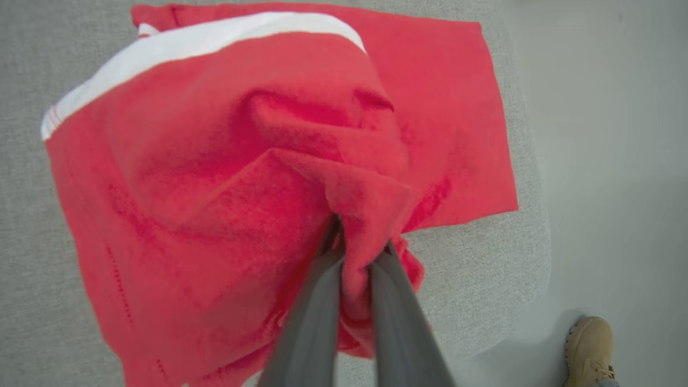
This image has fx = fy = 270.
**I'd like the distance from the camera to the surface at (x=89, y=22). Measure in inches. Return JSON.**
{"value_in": 5.4}

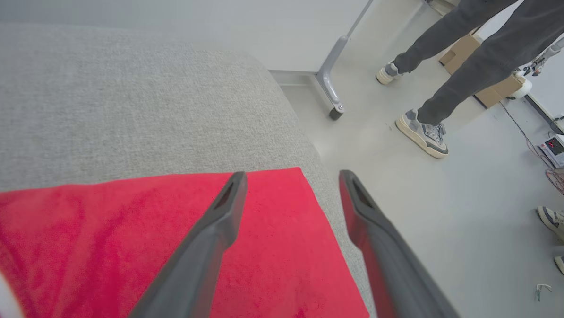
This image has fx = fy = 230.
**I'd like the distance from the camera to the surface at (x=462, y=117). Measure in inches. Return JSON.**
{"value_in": 59.7}

